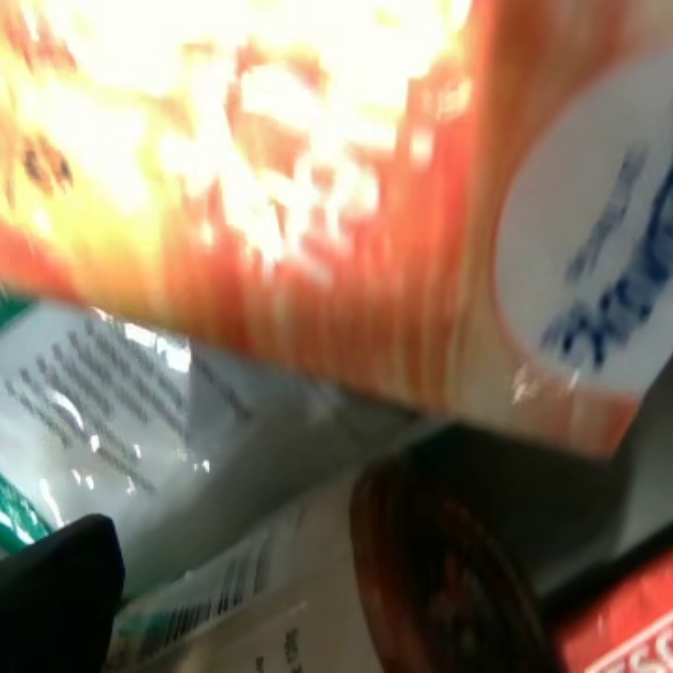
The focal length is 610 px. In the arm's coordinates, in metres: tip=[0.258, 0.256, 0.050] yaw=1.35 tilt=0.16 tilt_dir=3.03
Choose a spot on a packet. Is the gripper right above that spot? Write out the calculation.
Packet: at (417, 195)
Spot straight below the gripper: (396, 551)
Offset right in the image ~ 0.002 m
Offset up in the image ~ 0.056 m
Image right, in the arm's axes = (cos(yaw), sin(yaw)) = (cos(1.35), sin(1.35)) = (0.219, 0.976)
Image up, in the arm's axes = (-sin(yaw), cos(yaw)) = (-0.976, 0.219)
Move = offset right * image right + offset up * image up = 0.002 * (0.219, 0.976) + 0.056 * (-0.976, 0.219) = (-0.054, 0.014) m
Target = tip + move = (0.258, 0.256) + (-0.054, 0.014) = (0.204, 0.270) m
Distance to move = sqrt((-0.054)**2 + 0.014**2) = 0.056 m
Lined up (within 0.02 m)? 0.056 >= 0.02, so no
